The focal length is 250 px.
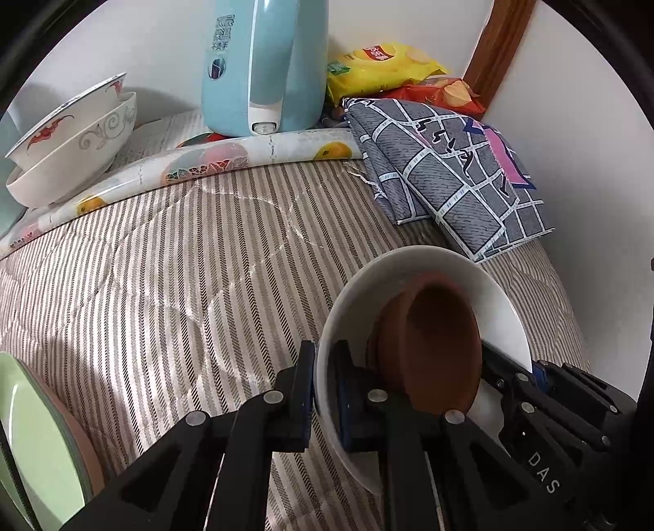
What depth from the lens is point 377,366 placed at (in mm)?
98

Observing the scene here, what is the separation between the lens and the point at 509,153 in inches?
9.41

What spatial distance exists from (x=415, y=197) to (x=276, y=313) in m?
0.15

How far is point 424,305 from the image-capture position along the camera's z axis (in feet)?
0.38

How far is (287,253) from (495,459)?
0.17m

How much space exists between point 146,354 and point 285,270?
11.0 cm

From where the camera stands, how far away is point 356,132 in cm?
20.3

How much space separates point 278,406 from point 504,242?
0.28 meters

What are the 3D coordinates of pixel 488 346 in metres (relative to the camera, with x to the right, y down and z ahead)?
(0.096, 0.036, 0.119)

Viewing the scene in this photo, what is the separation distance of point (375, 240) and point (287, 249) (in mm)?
70

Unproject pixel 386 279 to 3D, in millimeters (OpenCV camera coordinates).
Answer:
(28, -2, 110)

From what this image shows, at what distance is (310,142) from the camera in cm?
20.6

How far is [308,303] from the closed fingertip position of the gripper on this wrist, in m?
0.04

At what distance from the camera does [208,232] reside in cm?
17.3

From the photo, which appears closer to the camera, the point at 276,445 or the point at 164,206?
the point at 276,445

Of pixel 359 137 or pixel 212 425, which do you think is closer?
pixel 212 425

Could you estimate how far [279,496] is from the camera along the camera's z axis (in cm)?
10.1

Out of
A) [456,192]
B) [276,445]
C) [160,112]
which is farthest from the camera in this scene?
[160,112]

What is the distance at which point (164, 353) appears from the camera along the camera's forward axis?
0.13 m

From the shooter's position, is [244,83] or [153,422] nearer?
[153,422]

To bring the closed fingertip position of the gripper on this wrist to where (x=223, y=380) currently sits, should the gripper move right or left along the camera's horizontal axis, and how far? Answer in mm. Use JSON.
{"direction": "left", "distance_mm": 57}

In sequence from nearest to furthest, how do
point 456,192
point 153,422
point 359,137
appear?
point 153,422 → point 456,192 → point 359,137

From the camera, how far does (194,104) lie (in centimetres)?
26.6

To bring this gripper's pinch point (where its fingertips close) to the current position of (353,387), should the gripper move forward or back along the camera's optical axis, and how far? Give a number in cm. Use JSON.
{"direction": "back", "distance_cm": 4.8}

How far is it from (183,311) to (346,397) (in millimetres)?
119

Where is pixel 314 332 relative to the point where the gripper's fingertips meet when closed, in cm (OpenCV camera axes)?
(-0.5, -0.5, 2.2)

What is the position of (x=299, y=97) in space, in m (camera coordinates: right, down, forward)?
(-0.023, -0.185, 0.198)
